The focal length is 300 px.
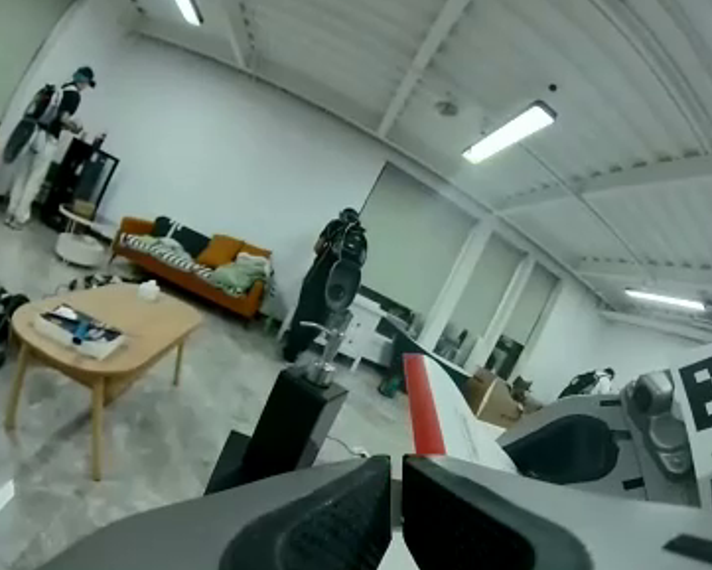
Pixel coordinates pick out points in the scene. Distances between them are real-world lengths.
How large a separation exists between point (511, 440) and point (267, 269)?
3.289 metres

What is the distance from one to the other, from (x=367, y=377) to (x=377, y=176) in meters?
2.524

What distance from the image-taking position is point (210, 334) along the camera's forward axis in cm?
251.4

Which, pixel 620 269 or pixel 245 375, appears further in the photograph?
pixel 620 269

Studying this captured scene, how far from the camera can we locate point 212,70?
3.313m

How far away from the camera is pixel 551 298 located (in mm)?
4183

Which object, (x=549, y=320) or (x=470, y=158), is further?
(x=549, y=320)

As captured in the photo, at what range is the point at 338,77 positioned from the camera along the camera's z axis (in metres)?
3.039

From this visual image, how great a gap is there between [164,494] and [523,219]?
4.579 meters

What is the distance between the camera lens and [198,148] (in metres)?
3.398

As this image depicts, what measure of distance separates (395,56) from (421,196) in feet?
6.285

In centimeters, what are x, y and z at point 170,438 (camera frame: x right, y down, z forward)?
(-85.6, 67.1, 115.6)

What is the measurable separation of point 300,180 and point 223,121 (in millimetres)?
1240

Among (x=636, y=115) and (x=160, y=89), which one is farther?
(x=160, y=89)

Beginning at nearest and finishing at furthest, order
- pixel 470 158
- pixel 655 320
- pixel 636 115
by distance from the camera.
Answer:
pixel 636 115, pixel 470 158, pixel 655 320

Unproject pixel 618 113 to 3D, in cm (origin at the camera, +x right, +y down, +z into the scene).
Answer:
(179.4, -127.9, 149.7)

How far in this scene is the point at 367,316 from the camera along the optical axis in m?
3.275

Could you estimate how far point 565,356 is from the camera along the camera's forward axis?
4.111 metres

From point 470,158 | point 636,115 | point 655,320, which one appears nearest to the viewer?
point 636,115

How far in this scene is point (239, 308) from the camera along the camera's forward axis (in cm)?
300.3

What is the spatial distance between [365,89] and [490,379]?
3822 mm

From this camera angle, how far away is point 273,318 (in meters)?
3.629

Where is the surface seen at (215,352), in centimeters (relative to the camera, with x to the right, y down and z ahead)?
(-111.2, 51.2, 224.3)
